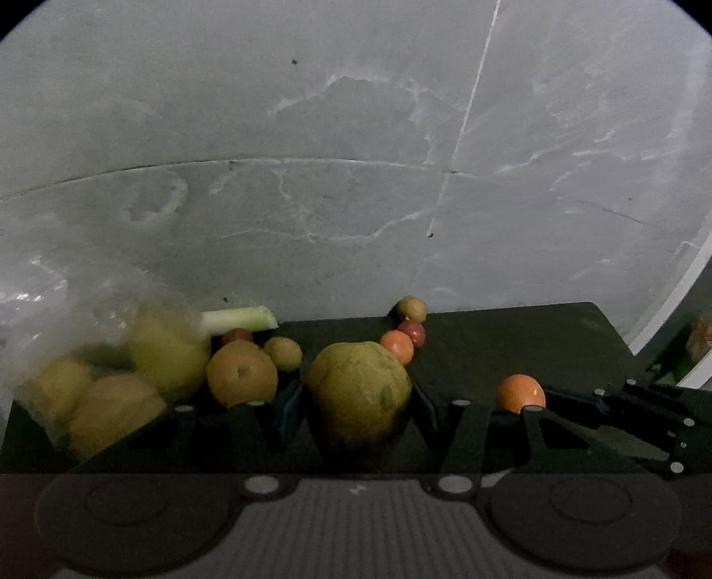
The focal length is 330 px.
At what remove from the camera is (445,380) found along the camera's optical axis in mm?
267

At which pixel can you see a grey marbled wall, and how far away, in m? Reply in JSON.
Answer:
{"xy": [356, 178], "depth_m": 0.204}

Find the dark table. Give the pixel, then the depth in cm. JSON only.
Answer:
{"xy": [512, 339], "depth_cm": 31.7}

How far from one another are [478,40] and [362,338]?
9.67 inches

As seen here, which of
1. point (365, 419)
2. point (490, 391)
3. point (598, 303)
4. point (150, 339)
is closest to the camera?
point (365, 419)

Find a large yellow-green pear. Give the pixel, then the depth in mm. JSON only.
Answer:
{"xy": [358, 388], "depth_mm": 132}

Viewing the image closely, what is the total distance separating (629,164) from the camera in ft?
0.789

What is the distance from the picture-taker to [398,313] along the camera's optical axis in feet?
0.981

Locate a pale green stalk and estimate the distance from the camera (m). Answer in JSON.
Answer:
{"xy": [238, 319], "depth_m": 0.247}

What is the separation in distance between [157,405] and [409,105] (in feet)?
0.771

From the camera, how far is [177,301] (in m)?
0.220

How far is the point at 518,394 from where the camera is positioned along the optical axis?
0.191 metres

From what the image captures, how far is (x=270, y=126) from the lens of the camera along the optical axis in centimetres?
16.4

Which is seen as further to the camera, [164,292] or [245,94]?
[164,292]

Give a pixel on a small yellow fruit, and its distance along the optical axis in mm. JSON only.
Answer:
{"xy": [283, 353], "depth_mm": 229}

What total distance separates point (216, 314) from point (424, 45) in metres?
0.239

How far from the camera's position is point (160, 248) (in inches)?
7.74

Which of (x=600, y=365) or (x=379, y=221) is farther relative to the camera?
(x=600, y=365)

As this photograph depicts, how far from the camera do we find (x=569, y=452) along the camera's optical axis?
6.5 centimetres

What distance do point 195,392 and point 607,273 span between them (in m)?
0.506

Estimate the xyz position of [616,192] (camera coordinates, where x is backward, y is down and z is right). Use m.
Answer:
(-0.266, -0.131, 0.277)

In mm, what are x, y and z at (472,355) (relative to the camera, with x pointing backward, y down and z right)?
(-292, 40, 100)
